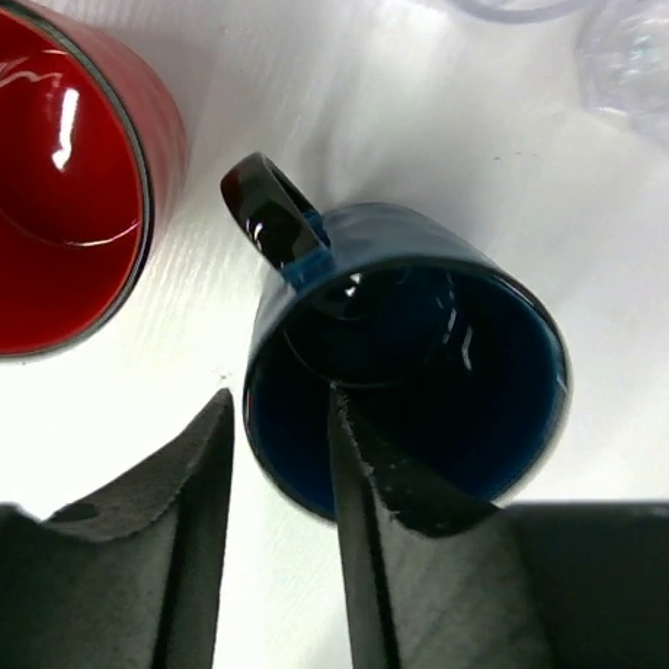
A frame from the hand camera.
Do we move right or left to line up with the blue mug @ (384,309)?
Answer: right
Advance the TCP 110 millimetres along its approach direction: would it remain short of the blue mug @ (384,309)?
Answer: no
In which lateral direction, left or right, does the red mug @ (6,149) sit relative to the gripper?
Answer: left
